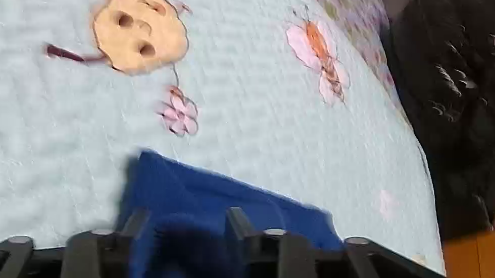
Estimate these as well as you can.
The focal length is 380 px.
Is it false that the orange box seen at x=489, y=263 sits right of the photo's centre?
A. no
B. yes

A.

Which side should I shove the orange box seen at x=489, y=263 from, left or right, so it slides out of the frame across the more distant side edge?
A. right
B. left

A.

